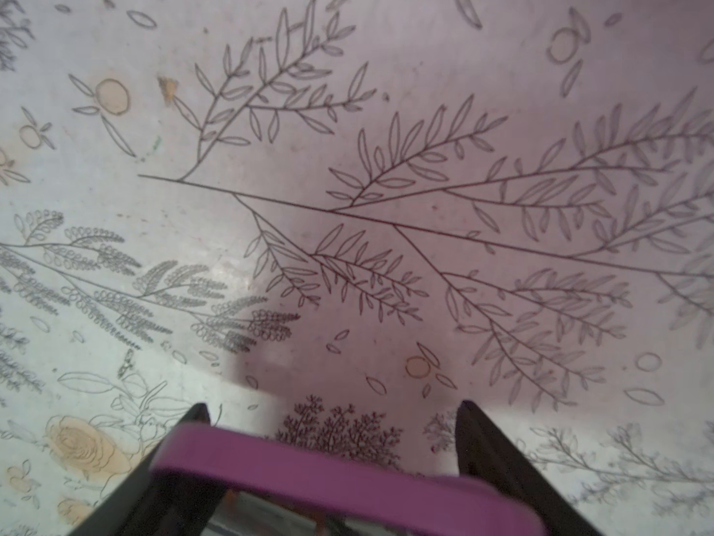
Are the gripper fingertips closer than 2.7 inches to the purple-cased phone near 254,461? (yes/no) Yes.
